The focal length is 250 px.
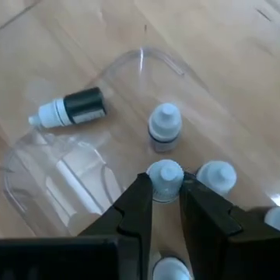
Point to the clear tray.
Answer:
(147,56)

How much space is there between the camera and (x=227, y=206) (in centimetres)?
7.3

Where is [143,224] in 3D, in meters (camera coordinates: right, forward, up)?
(0.001, 0.067, -0.022)

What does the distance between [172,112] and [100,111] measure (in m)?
0.052

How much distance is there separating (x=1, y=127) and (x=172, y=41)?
0.460ft

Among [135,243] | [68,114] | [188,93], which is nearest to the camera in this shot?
[135,243]

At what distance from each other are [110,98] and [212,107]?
0.073 m

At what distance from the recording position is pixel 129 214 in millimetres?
69

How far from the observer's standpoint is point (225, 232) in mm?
59

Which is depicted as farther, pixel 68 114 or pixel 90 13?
pixel 90 13

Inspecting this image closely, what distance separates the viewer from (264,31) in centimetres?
19.6

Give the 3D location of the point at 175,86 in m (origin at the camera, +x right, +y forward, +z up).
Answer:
(0.026, 0.184, 0.039)

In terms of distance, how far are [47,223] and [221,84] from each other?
5.99 inches

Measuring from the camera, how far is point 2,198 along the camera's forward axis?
0.537ft

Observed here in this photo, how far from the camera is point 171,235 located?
15.7 cm

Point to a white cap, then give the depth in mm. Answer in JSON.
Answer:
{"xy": [50, 114], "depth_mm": 158}

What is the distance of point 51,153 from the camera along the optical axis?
171 mm

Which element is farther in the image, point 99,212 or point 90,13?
point 90,13

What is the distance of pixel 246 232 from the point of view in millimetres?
58
